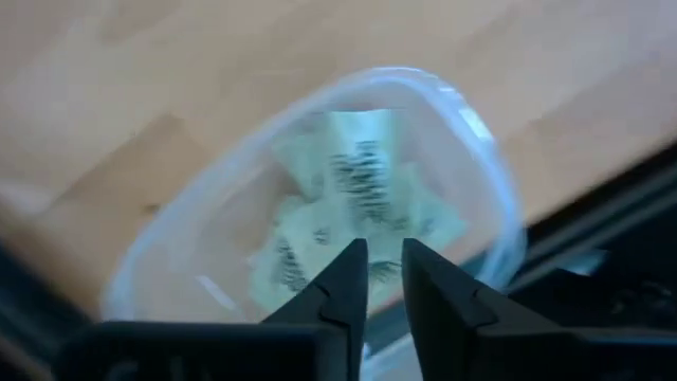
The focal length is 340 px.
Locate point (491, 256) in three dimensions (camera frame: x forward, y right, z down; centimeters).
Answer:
(17.5, 7.7, 3.2)

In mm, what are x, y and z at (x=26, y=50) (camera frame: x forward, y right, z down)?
(134, -124, -57)

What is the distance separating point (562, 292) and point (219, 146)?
0.615 feet

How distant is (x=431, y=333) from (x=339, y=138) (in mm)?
83

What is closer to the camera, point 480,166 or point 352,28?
point 352,28

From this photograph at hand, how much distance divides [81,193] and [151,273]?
4.9 cm

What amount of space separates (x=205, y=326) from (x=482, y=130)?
14.6 cm

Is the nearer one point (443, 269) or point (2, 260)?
point (443, 269)

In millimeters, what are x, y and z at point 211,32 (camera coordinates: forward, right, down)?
(134, -51, -64)

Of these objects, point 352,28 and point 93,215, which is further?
point 93,215

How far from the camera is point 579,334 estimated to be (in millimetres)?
35

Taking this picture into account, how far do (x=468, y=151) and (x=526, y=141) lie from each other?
0.090ft

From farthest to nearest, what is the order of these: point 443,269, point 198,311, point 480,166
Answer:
point 198,311
point 480,166
point 443,269

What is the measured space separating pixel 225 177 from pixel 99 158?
0.181 ft

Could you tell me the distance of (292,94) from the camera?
14.3 cm

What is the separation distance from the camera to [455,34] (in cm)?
13.8

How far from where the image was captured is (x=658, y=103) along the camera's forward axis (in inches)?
5.96

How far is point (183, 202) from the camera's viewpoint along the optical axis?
0.157 m

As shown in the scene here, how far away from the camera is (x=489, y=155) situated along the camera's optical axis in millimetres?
156

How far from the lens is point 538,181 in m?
0.162

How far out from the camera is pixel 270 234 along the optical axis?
0.539 ft

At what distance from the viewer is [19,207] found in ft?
0.511

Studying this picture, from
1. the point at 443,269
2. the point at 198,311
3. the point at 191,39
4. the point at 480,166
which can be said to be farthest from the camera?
the point at 198,311
